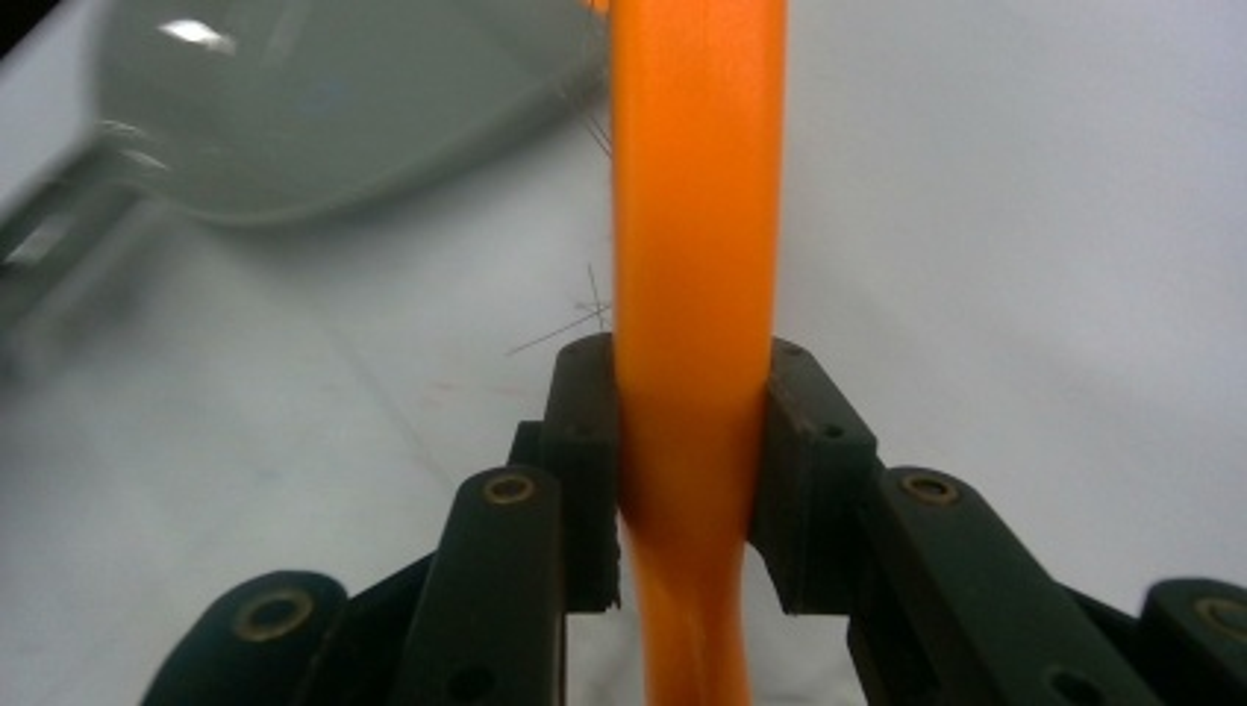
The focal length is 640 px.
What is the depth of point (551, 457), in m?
0.076
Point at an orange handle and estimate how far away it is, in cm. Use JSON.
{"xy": [698, 48], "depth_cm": 7.9}
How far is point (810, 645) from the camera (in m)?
0.138
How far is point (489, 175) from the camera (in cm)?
19.2
